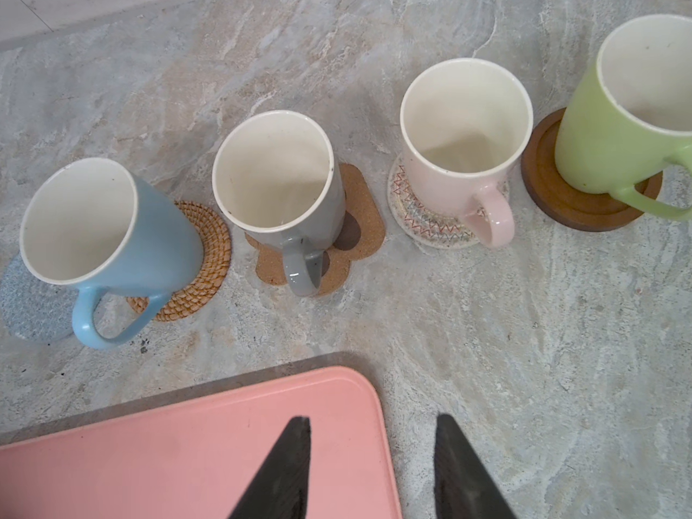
Operator: distance left right from fingers to the light blue mug?
Robot: left 20.7 cm
Operator: What's the spacing between the jaw tips and the paw coaster at pixel (358, 228)?
Robot: 23.7 cm
Operator: Report fingertip-to-rattan coaster at pixel (210, 263) range.
Robot: 28.0 cm
Operator: Distance from the end of the fingers to the cream woven coaster at pixel (430, 228), please.
Robot: 23.4 cm
Operator: sideways move needed to align with the wooden disc?
Robot: right 16.5 cm
